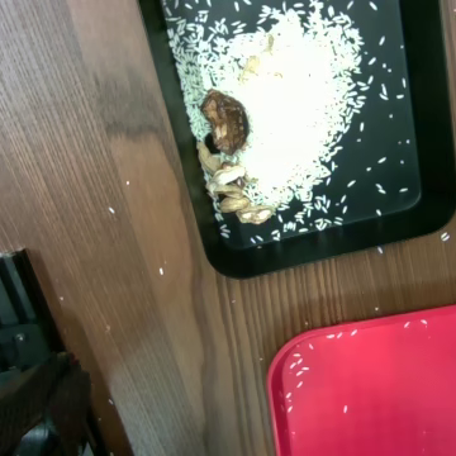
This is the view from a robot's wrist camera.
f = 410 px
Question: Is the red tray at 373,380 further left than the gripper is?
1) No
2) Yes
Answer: 1) No

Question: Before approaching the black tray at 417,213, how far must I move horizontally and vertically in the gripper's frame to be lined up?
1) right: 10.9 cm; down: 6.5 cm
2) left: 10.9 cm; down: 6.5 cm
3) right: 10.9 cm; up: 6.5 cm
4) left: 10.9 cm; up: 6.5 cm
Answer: 1) right: 10.9 cm; down: 6.5 cm

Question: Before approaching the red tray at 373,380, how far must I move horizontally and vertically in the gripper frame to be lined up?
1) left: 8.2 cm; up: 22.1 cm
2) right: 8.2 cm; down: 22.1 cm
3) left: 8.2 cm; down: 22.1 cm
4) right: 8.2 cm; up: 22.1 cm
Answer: 2) right: 8.2 cm; down: 22.1 cm

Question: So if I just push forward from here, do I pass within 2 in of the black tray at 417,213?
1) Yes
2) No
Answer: 2) No

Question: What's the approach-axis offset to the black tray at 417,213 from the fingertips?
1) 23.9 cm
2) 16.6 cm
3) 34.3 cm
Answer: 1) 23.9 cm

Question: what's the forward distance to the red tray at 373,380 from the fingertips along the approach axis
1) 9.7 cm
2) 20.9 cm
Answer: 2) 20.9 cm

